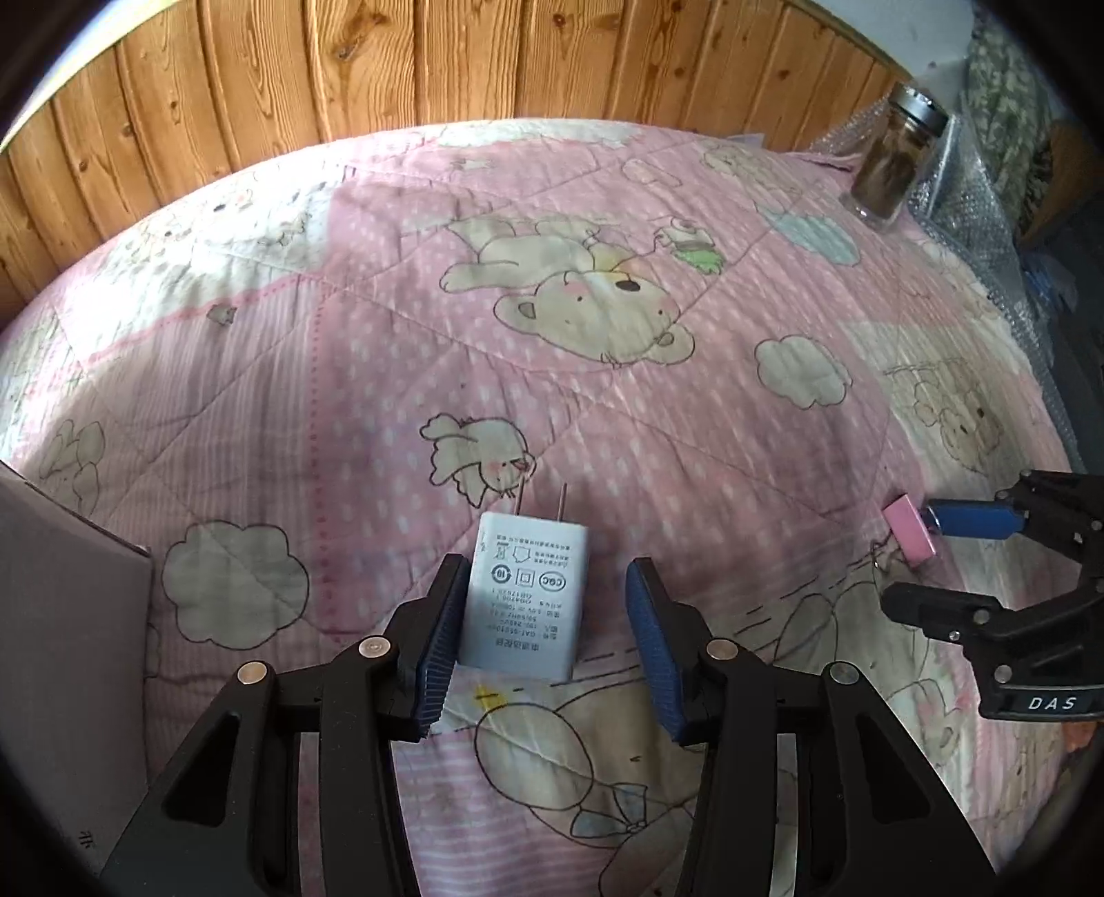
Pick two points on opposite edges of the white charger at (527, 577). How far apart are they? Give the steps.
Physical size ≈ 3.1 cm
Edges: (471, 569), (583, 586)
Apparent size = √((583 - 471)² + (586 - 569)²) = 113 px
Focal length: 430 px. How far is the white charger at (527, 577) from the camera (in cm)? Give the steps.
Distance from the camera = focal length × physical size / apparent size = 430 × 3.1 / 113 = 11.8 cm
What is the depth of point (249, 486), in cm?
12.7
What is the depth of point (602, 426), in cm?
15.2
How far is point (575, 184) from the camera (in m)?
0.238
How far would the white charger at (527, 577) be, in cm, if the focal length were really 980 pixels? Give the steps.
Distance from the camera = focal length × physical size / apparent size = 980 × 3.1 / 113 = 26.9 cm
